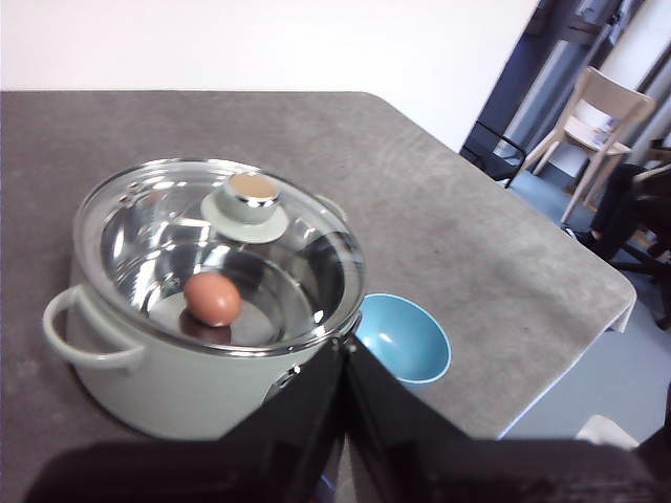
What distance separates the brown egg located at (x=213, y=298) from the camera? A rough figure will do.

about 42 centimeters

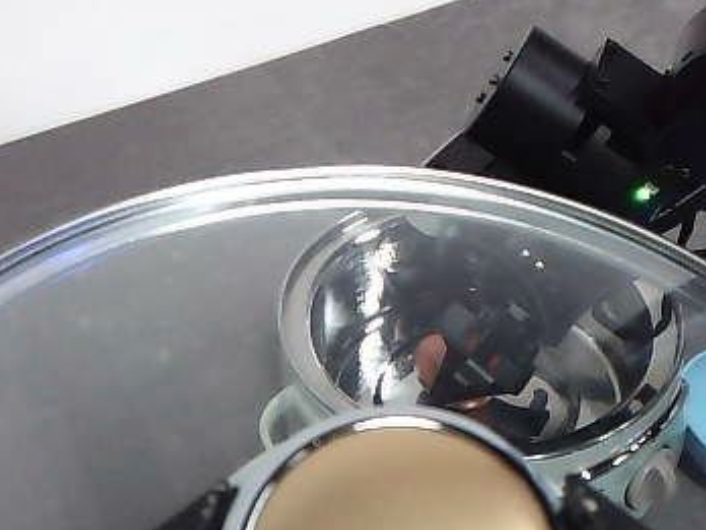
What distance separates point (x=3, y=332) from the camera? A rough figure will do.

about 19 centimeters

